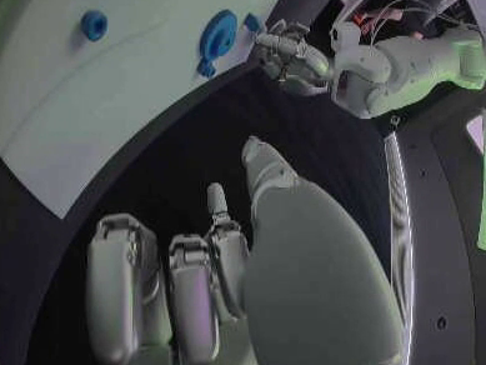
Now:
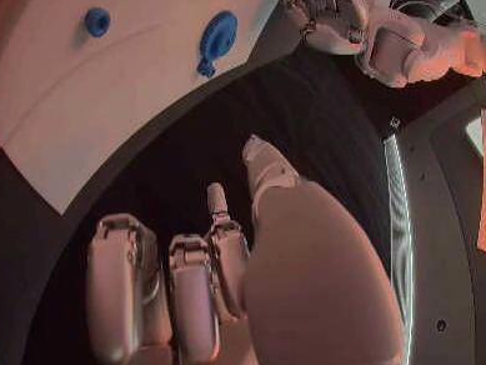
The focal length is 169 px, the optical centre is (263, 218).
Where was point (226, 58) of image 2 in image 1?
[226, 57]
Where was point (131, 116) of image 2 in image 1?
[131, 118]
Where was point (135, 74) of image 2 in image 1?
[134, 76]
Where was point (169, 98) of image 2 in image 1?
[169, 99]
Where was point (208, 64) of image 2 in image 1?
[207, 64]
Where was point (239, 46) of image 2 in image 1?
[239, 46]
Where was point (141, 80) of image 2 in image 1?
[141, 82]
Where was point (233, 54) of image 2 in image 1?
[232, 53]
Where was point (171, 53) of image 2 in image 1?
[171, 53]
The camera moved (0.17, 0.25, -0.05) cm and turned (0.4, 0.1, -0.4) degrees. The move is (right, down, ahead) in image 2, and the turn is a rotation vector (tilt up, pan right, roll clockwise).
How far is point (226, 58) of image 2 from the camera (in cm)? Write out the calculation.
Match in image 1: (226, 57)
Lens distortion: too large to triangulate
Depth ≈ 24.6 cm
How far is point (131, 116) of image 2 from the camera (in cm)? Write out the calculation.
Match in image 1: (131, 118)
Lens distortion: too large to triangulate
Depth ≈ 14.8 cm
